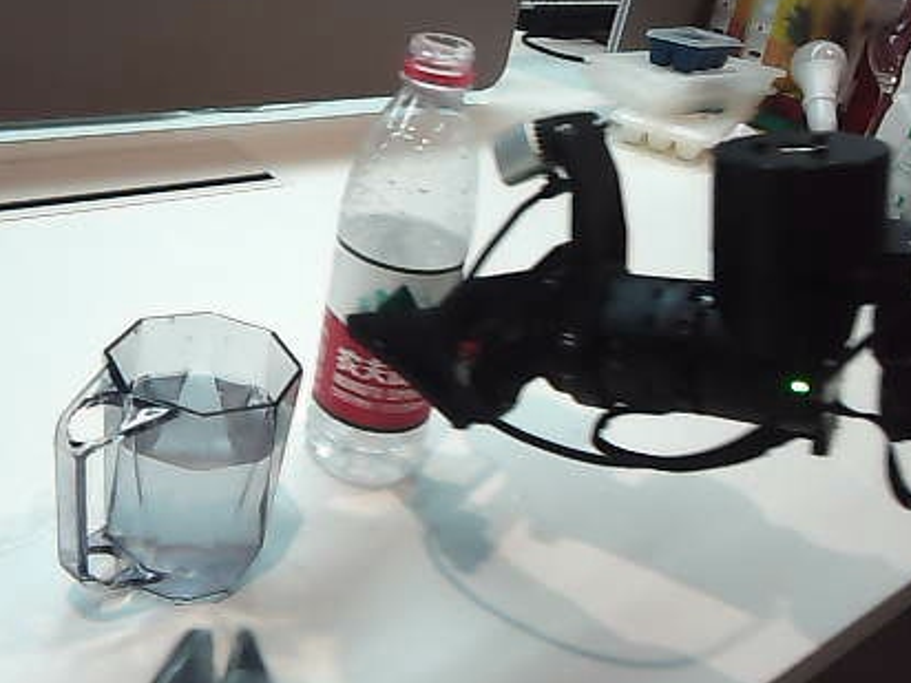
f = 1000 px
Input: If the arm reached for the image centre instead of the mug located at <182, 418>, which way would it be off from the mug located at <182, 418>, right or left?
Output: Right
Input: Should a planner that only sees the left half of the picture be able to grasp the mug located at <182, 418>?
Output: Yes
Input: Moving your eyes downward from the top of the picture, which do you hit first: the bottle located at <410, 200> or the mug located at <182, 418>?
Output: The bottle
